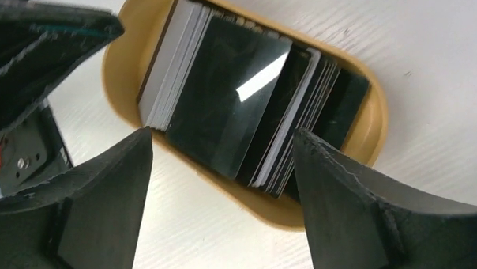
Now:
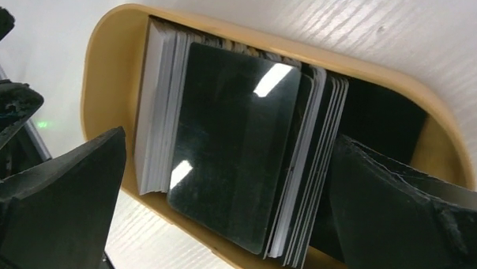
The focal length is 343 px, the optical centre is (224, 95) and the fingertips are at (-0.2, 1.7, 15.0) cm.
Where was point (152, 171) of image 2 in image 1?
[158, 111]
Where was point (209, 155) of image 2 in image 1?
[211, 100]
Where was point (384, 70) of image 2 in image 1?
[349, 56]
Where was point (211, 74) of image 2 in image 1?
[224, 41]
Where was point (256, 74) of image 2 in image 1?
[258, 46]
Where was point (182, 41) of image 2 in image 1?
[206, 13]
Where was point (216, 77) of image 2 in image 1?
[228, 43]
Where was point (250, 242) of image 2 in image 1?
[229, 169]
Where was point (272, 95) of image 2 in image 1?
[268, 62]
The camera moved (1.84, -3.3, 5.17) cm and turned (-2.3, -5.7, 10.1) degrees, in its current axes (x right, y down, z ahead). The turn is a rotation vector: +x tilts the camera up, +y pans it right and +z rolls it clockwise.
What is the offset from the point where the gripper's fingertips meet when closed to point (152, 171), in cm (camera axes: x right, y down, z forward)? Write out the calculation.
Same point in image 1: (158, 111)
Lens distortion: small
Corrected for the turn = (158, 111) rotated by (2.3, 5.7, -10.1) degrees = (195, 105)
Shift in y = 105 − 171 = -66 px
Pixels from centre = 105 − 95 = 10 px
Depth = (focal length × move down − pixels from centre × move ahead) / shift = (343 × (-3.3) − 10 × 5.17) / (-66) = (-1131.9 − 51.7) / (-66) = -1183.6 / (-66) = 17.9 cm
Right of the camera = (x − centre x) × depth / focal length = (152 − 224) × 17.9 / 343 = -3.8 cm
Down from the camera = (y − centre y) × depth / focal length = (171 − 95) × 17.9 / 343 = 4.0 cm
From the fingertips = (right, down, depth) − fingertips = (-3.8, 4.0, 17.9) − (-0.2, 1.7, 15.0) = (-3.6, 2.3, 2.9) cm
If I closed now, would that point be between the fingertips? no
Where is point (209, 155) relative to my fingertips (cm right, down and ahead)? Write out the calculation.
Same point in image 1: (211, 100)
Lens distortion: small
Corrected for the turn = (211, 100) rotated by (2.3, 5.7, -10.1) degrees = (245, 85)
Shift in y = 85 − 155 = -70 px
Pixels from centre = 85 − 95 = -10 px
Depth = (focal length × move down − pixels from centre × move ahead) / shift = (343 × (-3.3) − (-10) × 5.17) / (-70) = (-1131.9 − (-51.7)) / (-70) = -1080.2 / (-70) = 15.4 cm
Right of the camera = (x − centre x) × depth / focal length = (209 − 224) × 15.4 / 343 = -0.7 cm
Down from the camera = (y − centre y) × depth / focal length = (155 − 95) × 15.4 / 343 = 2.7 cm
From the fingertips = (right, down, depth) − fingertips = (-0.7, 2.7, 15.4) − (-0.2, 1.7, 15.0) = (-0.5, 1.0, 0.4) cm
If I closed now, would that point be between the fingertips? yes
